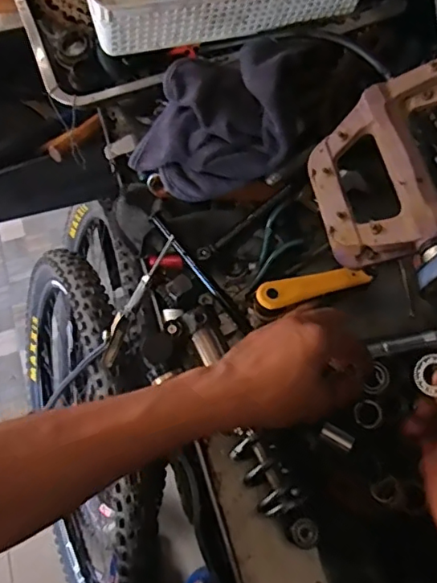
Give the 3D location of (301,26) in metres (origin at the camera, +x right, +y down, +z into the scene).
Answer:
(0.094, -0.300, 0.602)

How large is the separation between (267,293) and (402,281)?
0.522ft

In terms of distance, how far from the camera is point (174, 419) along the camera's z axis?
0.40 m

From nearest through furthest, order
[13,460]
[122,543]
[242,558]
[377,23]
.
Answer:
[13,460] < [242,558] < [377,23] < [122,543]

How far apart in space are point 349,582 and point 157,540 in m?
0.90

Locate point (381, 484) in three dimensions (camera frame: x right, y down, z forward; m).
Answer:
(0.151, 0.178, 0.528)

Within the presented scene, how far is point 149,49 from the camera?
1.933ft

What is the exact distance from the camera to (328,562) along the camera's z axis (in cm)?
51.0

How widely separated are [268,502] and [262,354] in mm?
144

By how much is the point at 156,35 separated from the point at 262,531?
1.648 feet

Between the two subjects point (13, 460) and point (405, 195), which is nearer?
point (405, 195)

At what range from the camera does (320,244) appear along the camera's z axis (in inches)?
24.93

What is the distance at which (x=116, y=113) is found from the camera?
71.2 cm

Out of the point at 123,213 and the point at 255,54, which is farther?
the point at 123,213

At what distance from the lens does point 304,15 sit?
0.61m

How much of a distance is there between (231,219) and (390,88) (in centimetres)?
33.1

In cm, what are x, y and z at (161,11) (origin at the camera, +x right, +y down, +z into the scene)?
(-5.7, -27.9, 52.9)

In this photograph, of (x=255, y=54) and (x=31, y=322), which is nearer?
(x=255, y=54)

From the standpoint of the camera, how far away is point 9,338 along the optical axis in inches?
57.98

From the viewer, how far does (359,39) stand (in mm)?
576

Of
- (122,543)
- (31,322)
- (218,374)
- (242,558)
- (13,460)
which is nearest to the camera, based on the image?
(13,460)

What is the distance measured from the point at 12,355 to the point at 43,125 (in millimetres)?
752

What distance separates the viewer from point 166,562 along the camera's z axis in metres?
1.29
